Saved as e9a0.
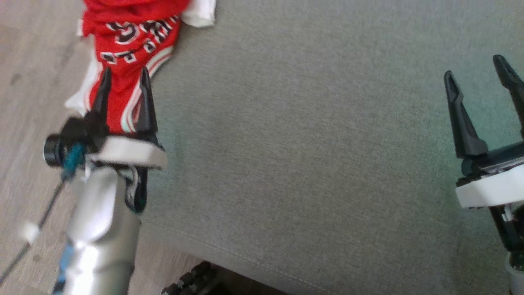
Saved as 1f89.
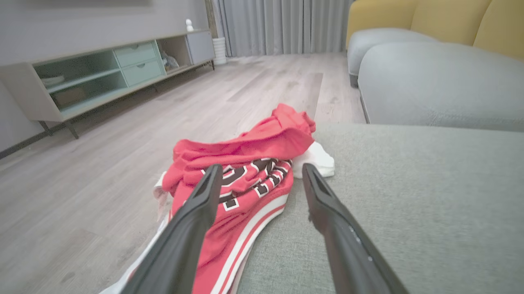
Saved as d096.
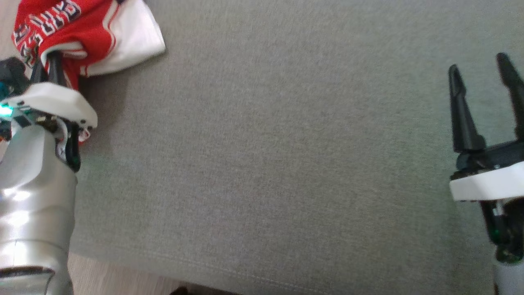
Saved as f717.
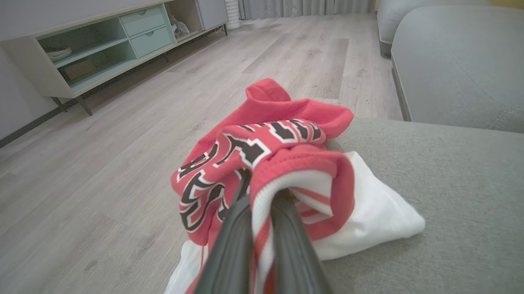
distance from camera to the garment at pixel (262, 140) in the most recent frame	9 centimetres
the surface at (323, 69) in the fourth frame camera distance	140 centimetres
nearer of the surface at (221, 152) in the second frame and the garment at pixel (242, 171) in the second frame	the garment at pixel (242, 171) in the second frame
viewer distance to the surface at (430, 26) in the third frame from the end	160 centimetres
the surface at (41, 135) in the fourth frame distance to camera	119 centimetres
